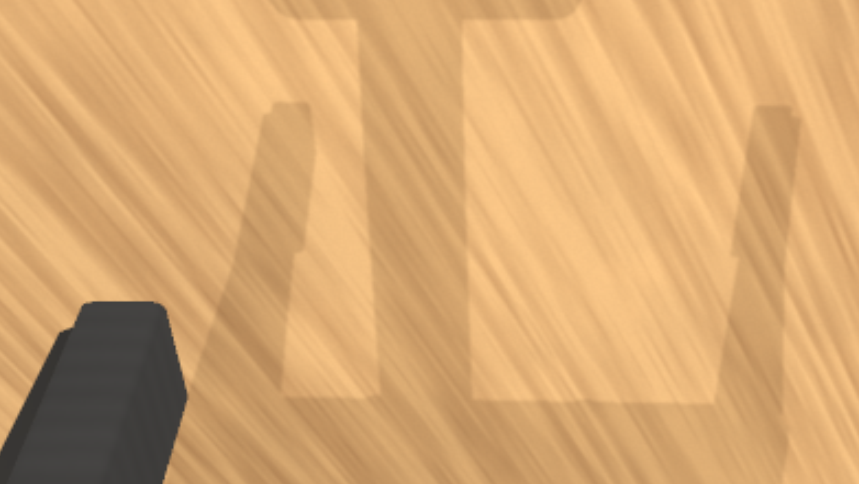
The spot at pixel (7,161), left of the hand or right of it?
left

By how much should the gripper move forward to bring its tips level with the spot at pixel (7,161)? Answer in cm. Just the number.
12.9

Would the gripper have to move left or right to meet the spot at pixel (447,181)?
left

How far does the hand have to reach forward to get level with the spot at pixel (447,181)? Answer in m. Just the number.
0.124

